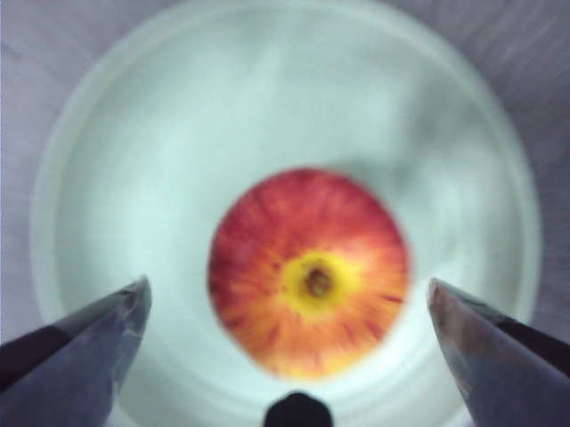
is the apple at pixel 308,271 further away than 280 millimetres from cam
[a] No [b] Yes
a
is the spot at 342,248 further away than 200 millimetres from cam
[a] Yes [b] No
b
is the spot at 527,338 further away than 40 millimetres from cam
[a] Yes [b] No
a
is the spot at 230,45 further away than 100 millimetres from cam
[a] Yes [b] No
a
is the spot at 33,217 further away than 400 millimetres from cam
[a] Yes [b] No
b
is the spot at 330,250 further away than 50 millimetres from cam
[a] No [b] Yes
b
